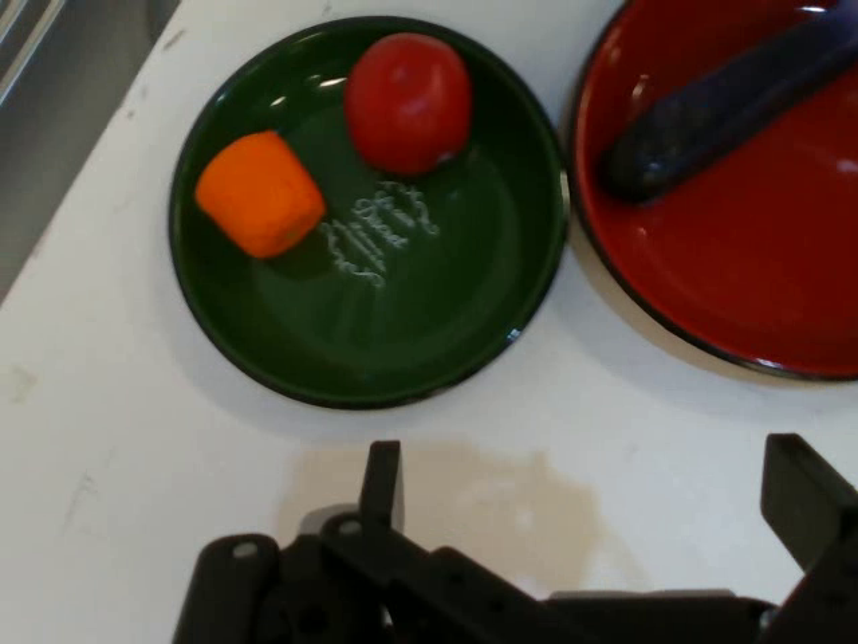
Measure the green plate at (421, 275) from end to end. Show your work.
Actual span ~ 21.9 cm
Endpoints: (200, 324), (535, 100)
Span in pixels = sqrt((535 - 200)**2 + (324 - 100)**2) = 403 px
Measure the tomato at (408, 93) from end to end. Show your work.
Actual span ~ 7.3 cm
Endpoints: (408, 34), (408, 175)
Span in pixels = 175 - 34 = 141 px
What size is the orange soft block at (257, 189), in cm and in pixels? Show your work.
Actual span ~ 6.3 cm
Endpoints: (221, 151), (302, 237)
Span in pixels = sqrt((302 - 221)**2 + (237 - 151)**2) = 118 px
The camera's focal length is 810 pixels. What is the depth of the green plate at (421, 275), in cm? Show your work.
Depth = focal length * actual span / span in pixels = 810 * 21.9 / 403 = 44.0 cm
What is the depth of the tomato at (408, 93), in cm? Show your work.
Depth = focal length * actual span / span in pixels = 810 * 7.3 / 141 = 41.9 cm
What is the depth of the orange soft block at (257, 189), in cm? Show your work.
Depth = focal length * actual span / span in pixels = 810 * 6.3 / 118 = 43.2 cm
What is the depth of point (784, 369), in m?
0.39
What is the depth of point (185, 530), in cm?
45.5
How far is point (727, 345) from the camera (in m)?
0.40
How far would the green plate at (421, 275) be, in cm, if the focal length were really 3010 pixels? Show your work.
Depth = focal length * actual span / span in pixels = 3010 * 21.9 / 403 = 163.6 cm
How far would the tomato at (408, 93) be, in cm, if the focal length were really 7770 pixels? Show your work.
Depth = focal length * actual span / span in pixels = 7770 * 7.3 / 141 = 402.3 cm
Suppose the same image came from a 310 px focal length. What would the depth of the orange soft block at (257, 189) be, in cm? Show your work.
Depth = focal length * actual span / span in pixels = 310 * 6.3 / 118 = 16.6 cm
